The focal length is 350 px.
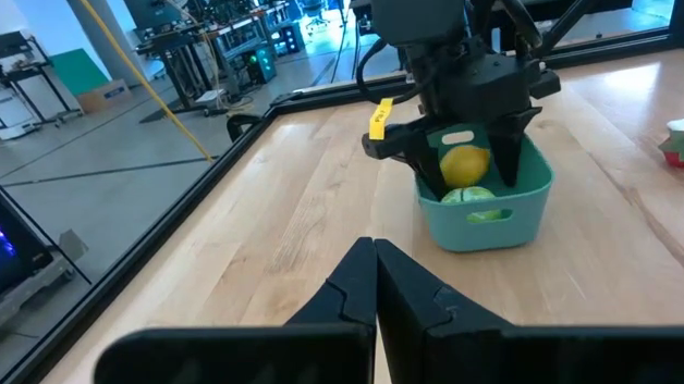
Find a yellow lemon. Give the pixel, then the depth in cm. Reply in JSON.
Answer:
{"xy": [465, 165], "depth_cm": 34.7}

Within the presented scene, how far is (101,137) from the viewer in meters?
4.210

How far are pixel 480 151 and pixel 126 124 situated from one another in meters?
5.065

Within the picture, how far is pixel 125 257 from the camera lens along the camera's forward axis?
39.4 centimetres

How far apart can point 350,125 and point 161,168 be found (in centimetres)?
275.2

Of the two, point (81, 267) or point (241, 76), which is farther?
point (241, 76)

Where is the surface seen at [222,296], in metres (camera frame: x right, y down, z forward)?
(-0.111, 0.097, 0.326)

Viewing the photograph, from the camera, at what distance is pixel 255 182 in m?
0.511

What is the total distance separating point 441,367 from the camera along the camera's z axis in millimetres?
54

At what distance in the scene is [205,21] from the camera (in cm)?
360.9

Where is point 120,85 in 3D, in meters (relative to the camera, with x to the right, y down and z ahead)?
(-3.280, -1.580, 5.218)

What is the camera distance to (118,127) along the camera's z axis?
445.0cm

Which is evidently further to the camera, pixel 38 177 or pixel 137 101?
pixel 137 101

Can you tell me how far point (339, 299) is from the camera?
6.8 centimetres

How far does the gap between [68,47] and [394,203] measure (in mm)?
6373

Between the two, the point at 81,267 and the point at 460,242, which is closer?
the point at 460,242

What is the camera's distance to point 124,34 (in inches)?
176.11

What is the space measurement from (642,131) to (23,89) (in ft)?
20.896
